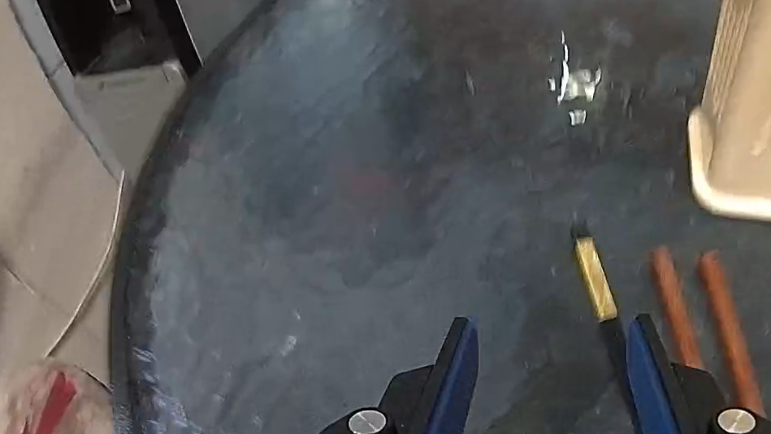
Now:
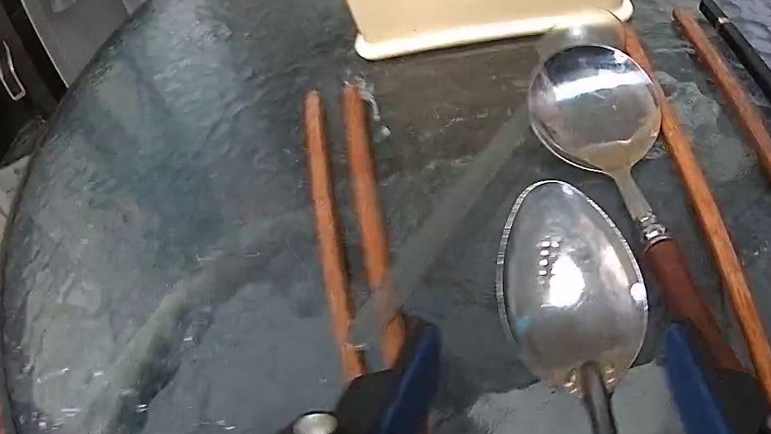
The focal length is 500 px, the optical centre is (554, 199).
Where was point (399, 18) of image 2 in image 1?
[762, 181]
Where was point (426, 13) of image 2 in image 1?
out of view
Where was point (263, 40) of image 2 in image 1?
[539, 109]
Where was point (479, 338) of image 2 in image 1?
out of view
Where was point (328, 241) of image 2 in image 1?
out of view
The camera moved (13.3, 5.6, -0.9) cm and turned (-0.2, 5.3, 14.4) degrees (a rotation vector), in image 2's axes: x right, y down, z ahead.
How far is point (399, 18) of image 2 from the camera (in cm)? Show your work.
Same point in image 1: (762, 181)
Lens distortion: too large to triangulate
Estimated depth ≈ 20.6 cm
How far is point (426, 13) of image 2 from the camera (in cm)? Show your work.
Same point in image 1: out of view, so can't triangulate
Estimated depth ≈ 20.7 cm
